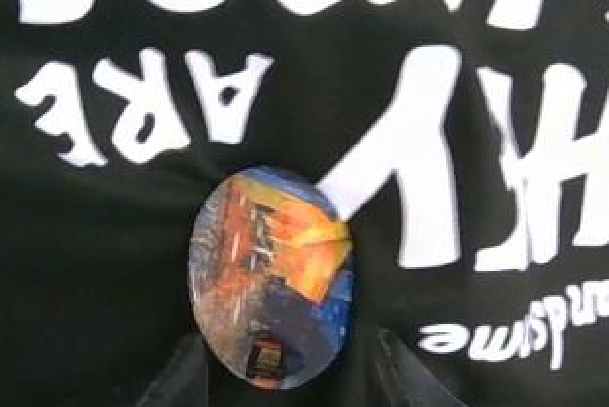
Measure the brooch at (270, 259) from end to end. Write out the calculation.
True size ≈ 4.2 cm
Endpoints: (270, 170), (270, 390)
Size in pixels = 390 − 170 = 220 px
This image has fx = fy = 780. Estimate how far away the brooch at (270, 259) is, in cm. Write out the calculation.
Depth = focal length × true size / size in pixels = 780 × 4.2 / 220 = 14.9 cm
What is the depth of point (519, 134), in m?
0.18
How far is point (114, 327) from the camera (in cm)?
14.6
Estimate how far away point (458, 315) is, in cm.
18.7
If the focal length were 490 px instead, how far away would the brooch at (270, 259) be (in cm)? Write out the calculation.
Depth = focal length × true size / size in pixels = 490 × 4.2 / 220 = 9.4 cm
